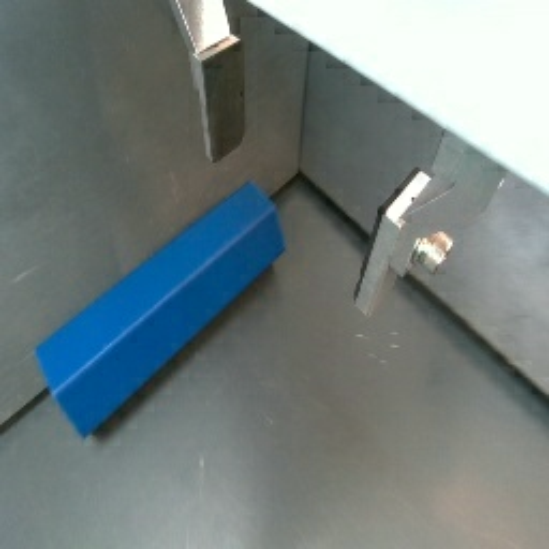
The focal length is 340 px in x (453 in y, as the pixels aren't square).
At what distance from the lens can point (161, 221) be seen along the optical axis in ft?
0.770

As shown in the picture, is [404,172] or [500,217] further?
[404,172]

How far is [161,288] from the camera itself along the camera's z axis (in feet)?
0.636

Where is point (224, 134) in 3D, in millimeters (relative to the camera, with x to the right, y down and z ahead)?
(-22, -54, 168)

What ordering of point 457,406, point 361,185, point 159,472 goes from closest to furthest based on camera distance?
point 159,472 < point 457,406 < point 361,185

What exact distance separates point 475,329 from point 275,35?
0.741 ft

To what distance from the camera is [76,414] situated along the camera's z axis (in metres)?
0.172

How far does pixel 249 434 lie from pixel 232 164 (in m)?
0.150

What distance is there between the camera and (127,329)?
18.1 centimetres

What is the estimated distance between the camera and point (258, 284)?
251 millimetres

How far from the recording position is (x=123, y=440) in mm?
198

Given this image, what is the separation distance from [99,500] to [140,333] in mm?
73

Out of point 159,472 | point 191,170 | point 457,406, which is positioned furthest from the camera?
point 191,170

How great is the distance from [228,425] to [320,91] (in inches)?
8.47

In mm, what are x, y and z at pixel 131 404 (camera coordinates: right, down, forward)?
(-85, 59, 208)

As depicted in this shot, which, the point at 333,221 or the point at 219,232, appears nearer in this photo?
the point at 219,232

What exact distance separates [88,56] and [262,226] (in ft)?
0.435

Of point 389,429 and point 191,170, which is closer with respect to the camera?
point 389,429

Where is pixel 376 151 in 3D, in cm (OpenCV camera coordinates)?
(8.5, -7.4, 26.2)

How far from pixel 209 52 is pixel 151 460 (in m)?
0.167

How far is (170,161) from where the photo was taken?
0.772 ft

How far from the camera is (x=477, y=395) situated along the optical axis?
21.7cm

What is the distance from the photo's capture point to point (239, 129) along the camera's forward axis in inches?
7.03
